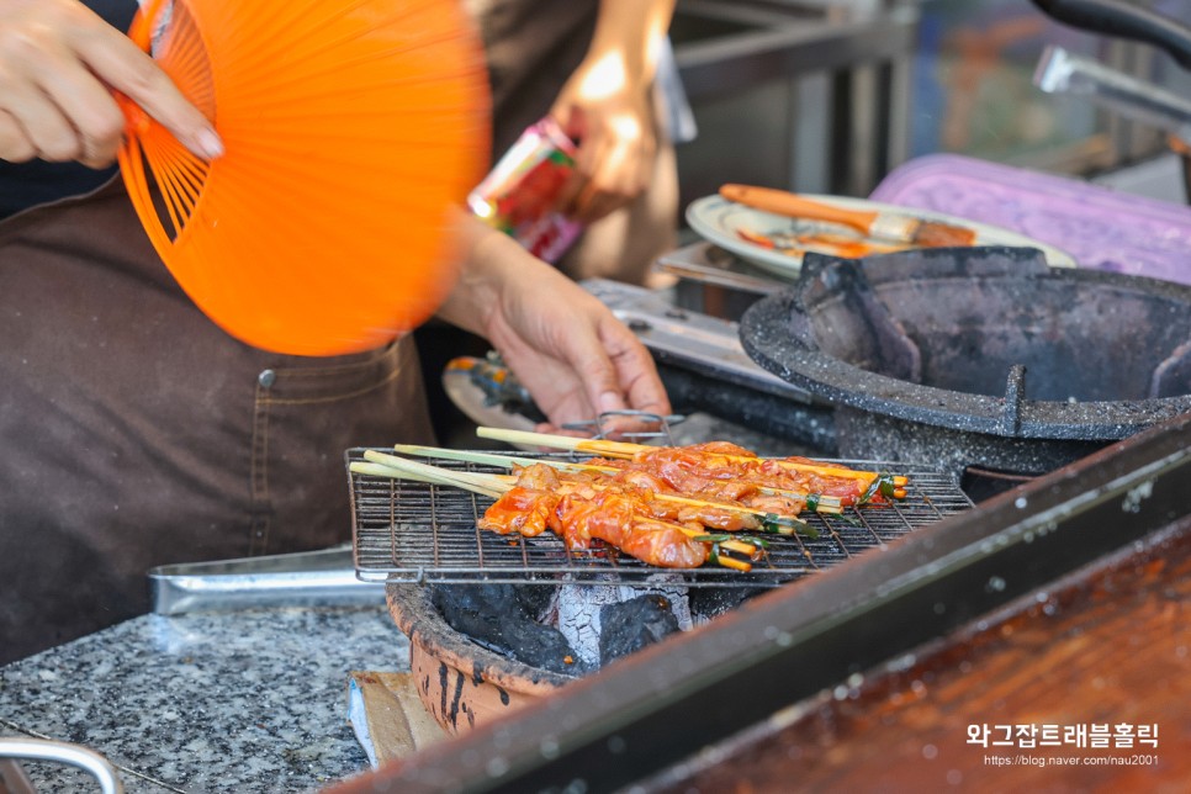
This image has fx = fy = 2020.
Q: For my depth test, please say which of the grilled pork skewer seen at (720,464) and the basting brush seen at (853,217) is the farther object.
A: The basting brush is the farther one.
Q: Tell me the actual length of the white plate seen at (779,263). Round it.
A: It's about 1 ft long.
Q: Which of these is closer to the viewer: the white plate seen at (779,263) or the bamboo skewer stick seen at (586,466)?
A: The bamboo skewer stick is in front.
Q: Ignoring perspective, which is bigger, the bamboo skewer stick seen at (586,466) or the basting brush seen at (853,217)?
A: The bamboo skewer stick is bigger in reality.
